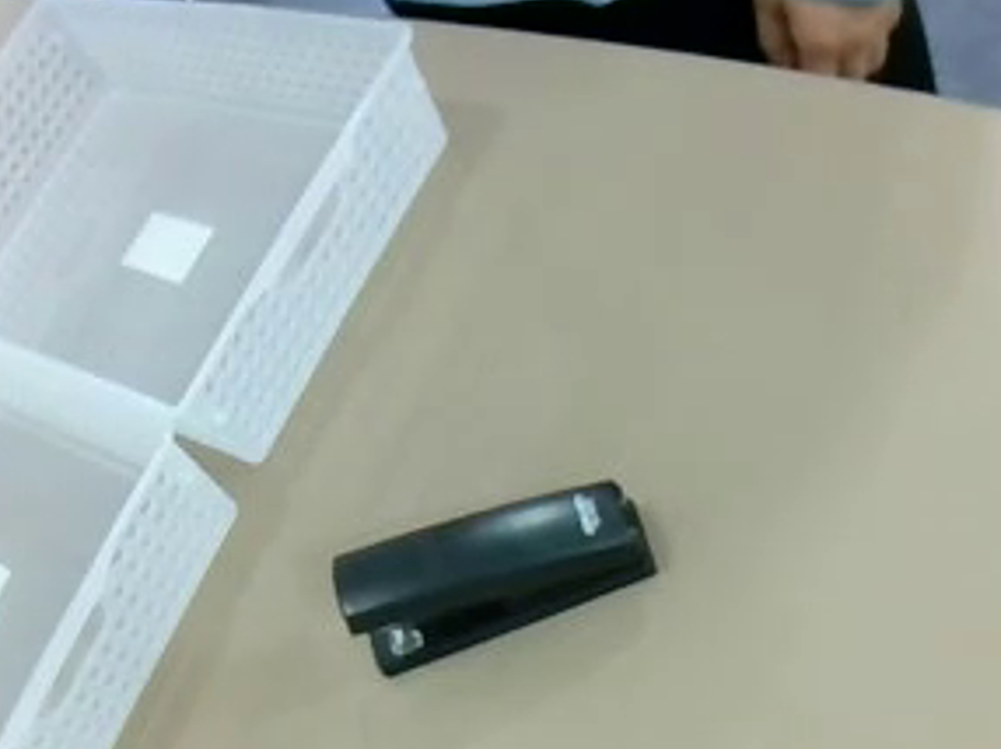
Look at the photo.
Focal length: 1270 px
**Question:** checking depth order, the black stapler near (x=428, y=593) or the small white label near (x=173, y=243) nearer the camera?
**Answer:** The black stapler is in front.

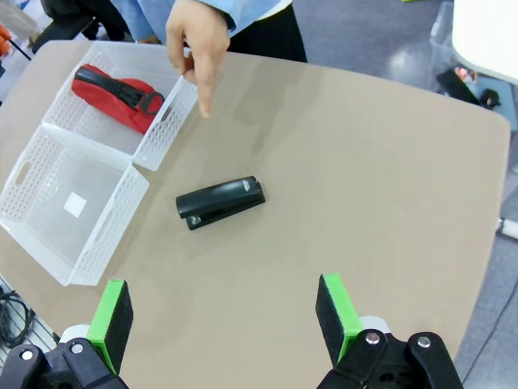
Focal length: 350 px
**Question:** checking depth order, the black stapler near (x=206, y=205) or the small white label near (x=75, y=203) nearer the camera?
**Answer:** The black stapler is in front.

